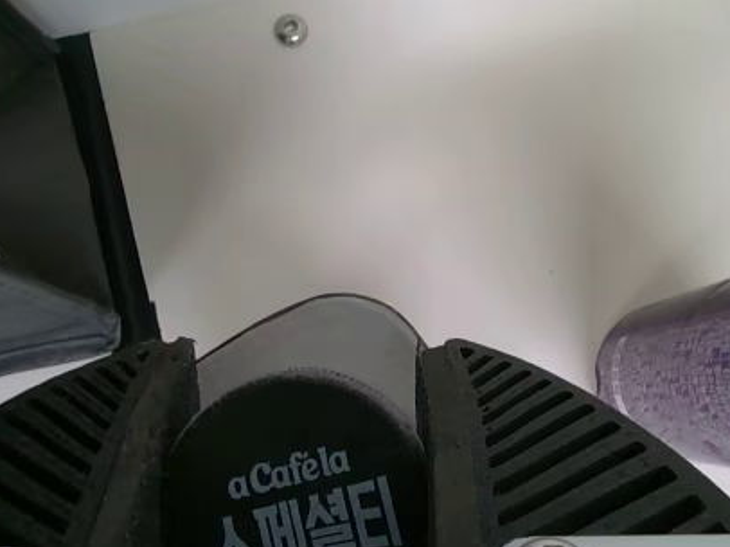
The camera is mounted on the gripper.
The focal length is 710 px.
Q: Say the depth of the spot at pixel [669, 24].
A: 29.4 cm
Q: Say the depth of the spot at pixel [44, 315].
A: 22.9 cm
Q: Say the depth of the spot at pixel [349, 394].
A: 9.5 cm
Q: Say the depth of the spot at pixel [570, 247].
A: 27.5 cm
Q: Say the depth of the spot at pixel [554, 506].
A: 7.7 cm
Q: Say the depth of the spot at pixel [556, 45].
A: 29.1 cm
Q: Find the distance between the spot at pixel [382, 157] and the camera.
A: 28.1 cm
